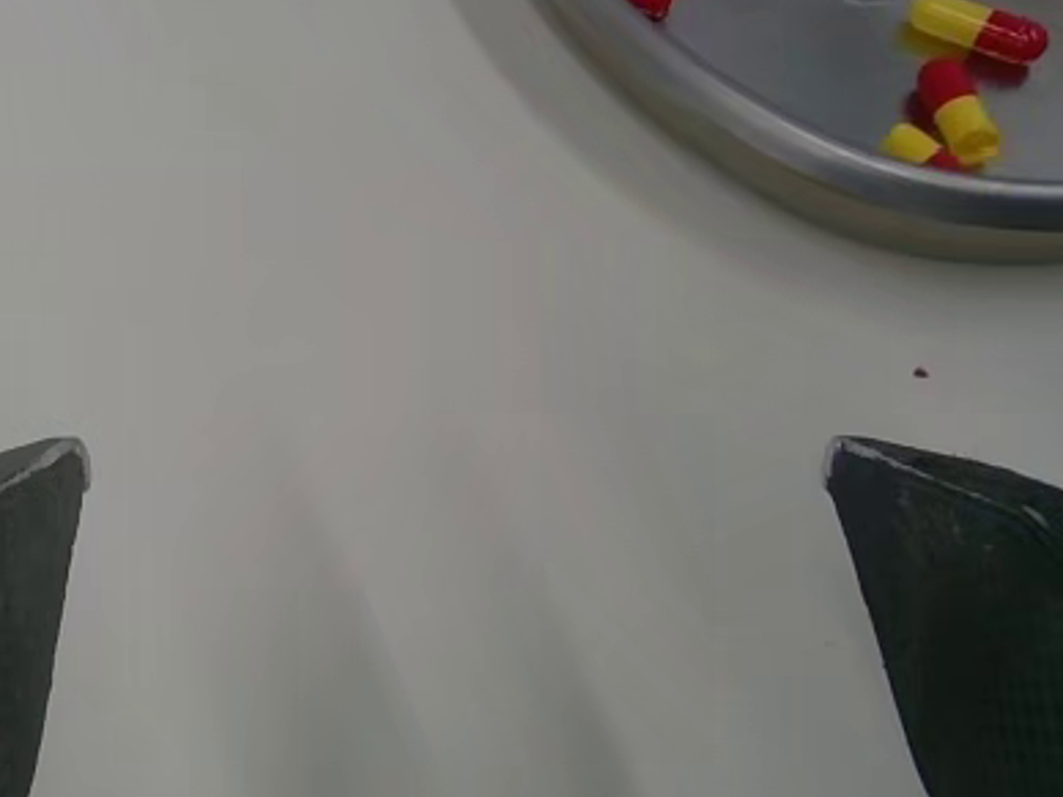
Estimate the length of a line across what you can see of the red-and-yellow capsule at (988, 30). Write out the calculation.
Physical span ≈ 2.3 cm
Edge pixels: (911, 6), (1044, 48)
Span in the image = sqrt((1044 - 911)^2 + (48 - 6)^2) = 139 px
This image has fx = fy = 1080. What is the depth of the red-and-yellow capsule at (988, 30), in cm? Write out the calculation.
Distance from the camera = focal length * physical span / span in the image = 1080 * 2.3 / 139 = 17.9 cm
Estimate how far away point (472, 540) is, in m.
0.16
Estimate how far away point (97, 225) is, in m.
0.20
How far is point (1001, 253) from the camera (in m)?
0.17
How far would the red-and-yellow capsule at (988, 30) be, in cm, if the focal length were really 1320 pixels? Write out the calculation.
Distance from the camera = focal length * physical span / span in the image = 1320 * 2.3 / 139 = 21.8 cm
